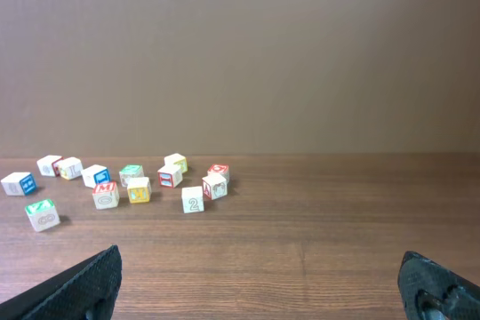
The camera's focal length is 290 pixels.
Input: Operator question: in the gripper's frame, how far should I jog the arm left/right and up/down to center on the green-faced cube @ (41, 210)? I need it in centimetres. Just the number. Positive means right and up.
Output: (-30.4, -15.7)
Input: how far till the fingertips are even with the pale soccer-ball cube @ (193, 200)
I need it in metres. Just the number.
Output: 0.295
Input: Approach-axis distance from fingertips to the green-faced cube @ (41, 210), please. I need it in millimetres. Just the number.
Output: 255
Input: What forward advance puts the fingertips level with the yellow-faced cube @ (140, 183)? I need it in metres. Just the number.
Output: 0.331
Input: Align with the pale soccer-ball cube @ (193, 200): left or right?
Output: left
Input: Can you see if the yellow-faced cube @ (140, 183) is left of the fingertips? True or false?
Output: true
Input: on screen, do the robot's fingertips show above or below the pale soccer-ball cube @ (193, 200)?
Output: below
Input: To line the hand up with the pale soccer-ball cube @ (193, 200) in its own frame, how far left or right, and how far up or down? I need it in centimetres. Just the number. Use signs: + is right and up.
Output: (-10.2, -16.4)
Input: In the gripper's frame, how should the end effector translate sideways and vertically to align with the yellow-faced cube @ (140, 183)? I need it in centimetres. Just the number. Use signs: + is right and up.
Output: (-19.5, -15.6)
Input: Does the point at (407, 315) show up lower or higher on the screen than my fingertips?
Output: lower
